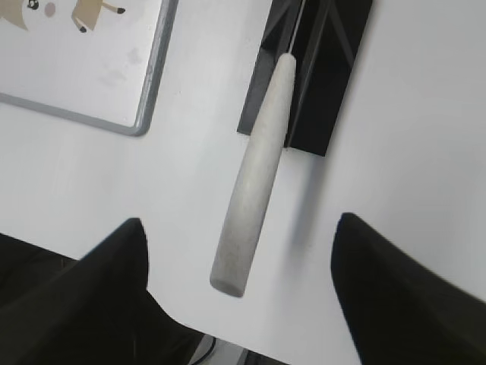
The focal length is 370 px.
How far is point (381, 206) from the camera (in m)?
0.32
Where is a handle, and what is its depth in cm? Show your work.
Location: (250, 197)
Edges: (225, 292), (288, 53)
Size in pixels = sqrt((288 - 225)**2 + (292 - 53)**2) = 247 px
True size ~ 12.3 cm
Depth = focal length * true size / size in pixels = 370 * 12.3 / 247 = 18.4 cm
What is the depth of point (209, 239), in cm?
34.3
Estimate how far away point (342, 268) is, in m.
0.11
